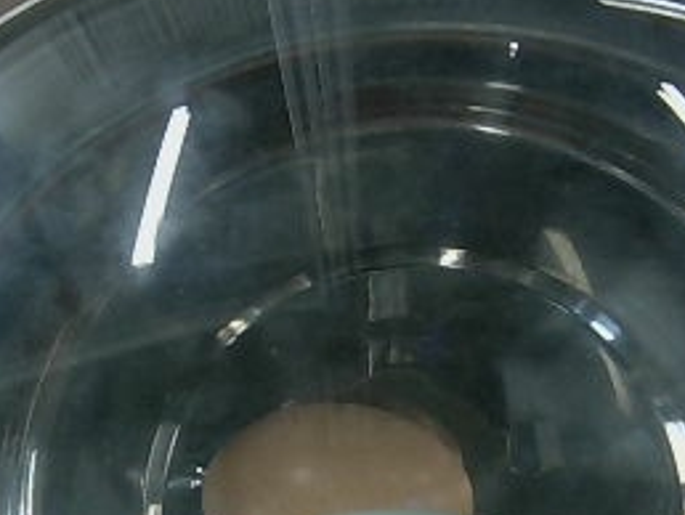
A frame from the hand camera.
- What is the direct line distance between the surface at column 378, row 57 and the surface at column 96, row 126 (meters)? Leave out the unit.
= 0.05
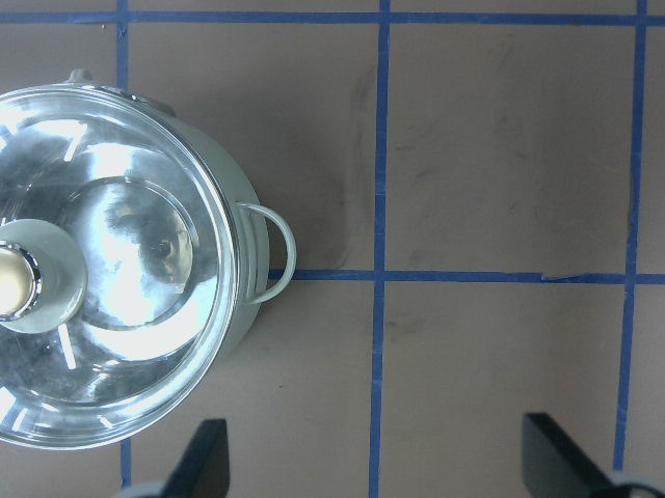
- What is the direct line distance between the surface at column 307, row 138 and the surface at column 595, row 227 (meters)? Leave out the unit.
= 0.28
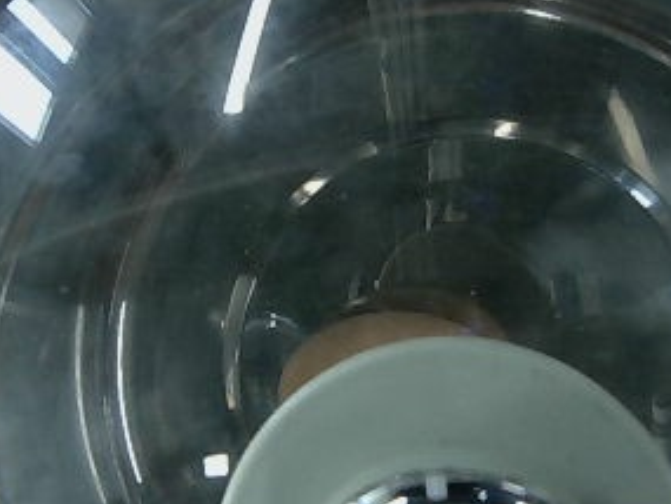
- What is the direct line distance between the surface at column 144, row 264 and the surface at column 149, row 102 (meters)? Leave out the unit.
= 0.05
